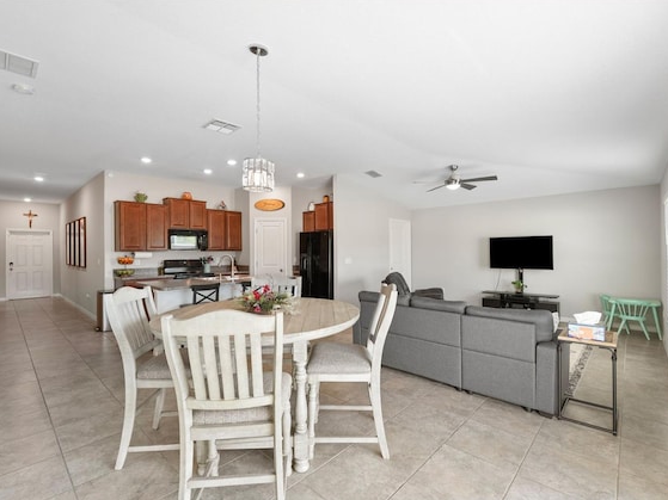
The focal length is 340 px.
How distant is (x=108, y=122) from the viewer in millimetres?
3727

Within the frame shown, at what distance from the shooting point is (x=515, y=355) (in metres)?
2.81

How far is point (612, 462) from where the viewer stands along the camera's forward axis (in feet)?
6.85

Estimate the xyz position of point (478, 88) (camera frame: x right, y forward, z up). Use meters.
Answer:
(1.09, 2.58, 1.22)

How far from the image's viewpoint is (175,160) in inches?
206

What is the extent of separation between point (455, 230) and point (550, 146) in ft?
12.6

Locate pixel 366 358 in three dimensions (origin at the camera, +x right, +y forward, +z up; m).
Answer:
(0.22, 2.34, -0.74)

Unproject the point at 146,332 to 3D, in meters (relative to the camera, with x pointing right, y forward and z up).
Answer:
(-1.39, 2.56, -0.61)

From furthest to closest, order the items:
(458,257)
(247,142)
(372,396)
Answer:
(458,257)
(247,142)
(372,396)

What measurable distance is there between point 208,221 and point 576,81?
628 cm

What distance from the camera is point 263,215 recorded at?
23.7ft

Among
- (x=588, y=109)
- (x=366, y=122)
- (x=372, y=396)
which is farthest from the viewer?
(x=366, y=122)

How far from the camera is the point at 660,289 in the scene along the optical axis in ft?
17.1

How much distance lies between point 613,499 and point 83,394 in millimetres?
4008

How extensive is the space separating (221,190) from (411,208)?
14.1ft

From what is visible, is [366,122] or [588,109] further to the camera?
[366,122]

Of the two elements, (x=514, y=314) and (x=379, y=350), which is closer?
(x=379, y=350)

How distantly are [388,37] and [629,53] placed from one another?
1.33 metres

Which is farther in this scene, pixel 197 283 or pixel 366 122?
pixel 197 283

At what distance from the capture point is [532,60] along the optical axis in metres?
2.10

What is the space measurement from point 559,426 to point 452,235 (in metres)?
5.37

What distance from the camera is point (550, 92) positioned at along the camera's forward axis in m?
2.47

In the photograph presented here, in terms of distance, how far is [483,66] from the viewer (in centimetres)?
226
